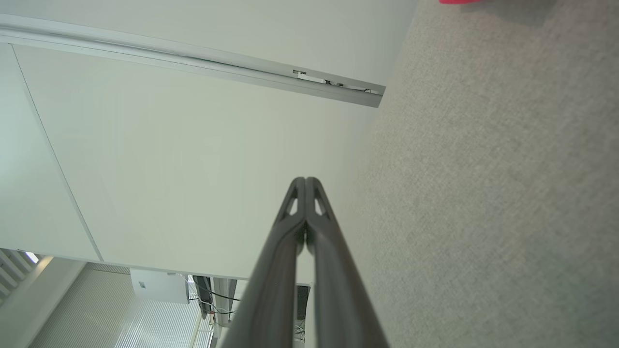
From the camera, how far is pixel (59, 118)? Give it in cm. 70.1 centimetres
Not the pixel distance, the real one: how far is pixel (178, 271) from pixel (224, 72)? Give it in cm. 95.5 centimetres
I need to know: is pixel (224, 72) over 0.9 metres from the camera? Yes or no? no
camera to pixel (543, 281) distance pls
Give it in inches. 4.4 inches
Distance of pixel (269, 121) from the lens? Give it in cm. 70.9 centimetres
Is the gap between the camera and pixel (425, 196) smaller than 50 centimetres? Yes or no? yes
